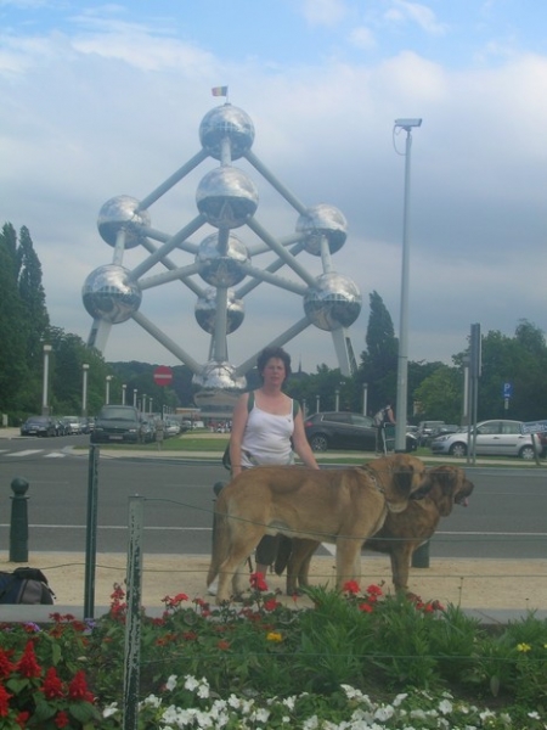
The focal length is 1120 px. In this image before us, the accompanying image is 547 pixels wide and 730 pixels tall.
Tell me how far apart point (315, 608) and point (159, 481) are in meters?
15.8

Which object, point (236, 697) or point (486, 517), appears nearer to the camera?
point (236, 697)

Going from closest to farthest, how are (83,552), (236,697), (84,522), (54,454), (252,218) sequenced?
(236,697) < (83,552) < (84,522) < (54,454) < (252,218)

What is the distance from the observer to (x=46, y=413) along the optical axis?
247 feet

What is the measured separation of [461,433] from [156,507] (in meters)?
29.1

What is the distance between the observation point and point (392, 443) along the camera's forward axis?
3175 centimetres

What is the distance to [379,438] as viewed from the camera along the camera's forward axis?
104ft

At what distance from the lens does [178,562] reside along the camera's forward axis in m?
10.2

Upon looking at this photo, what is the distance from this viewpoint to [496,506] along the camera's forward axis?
17.6 m

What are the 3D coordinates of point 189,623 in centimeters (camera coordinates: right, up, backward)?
(-45, -138, -597)

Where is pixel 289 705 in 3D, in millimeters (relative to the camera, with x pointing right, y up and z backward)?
(72, -1485, -4887)

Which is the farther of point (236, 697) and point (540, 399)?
point (540, 399)

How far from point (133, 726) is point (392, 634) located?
148 centimetres

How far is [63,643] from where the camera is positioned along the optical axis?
5406mm

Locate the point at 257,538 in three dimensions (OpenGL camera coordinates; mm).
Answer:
(-105, -1111, -7176)

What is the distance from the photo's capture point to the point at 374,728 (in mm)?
4766

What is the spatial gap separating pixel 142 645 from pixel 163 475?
1801 cm

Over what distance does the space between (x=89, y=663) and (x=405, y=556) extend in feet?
11.1

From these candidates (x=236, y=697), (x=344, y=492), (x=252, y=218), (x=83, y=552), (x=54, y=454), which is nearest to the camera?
(x=236, y=697)

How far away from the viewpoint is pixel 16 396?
78562 mm

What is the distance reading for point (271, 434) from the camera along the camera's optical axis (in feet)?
27.3

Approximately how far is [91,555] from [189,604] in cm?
112

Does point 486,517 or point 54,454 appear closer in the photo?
point 486,517
